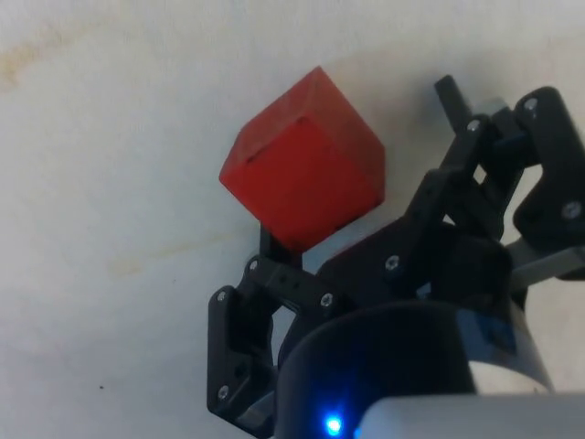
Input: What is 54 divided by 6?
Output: 9
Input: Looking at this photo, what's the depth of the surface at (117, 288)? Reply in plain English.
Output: The picture puts the surface at (117, 288) at a depth of 0.336m.
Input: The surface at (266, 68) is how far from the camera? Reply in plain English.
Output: From the viewpoint of this photo, the surface at (266, 68) is 0.244m away.
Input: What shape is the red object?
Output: A cube
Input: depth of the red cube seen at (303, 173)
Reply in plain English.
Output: The camera is separated from the red cube seen at (303, 173) by 0.216m.
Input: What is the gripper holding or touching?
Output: A red block is right by the gripper's open fingers, but it doesn't look gripped.
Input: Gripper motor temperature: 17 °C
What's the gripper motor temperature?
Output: 17 °C
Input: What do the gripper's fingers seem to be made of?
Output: They seem to be made of black plastic or metal, with small metal screws or pins at the joints.
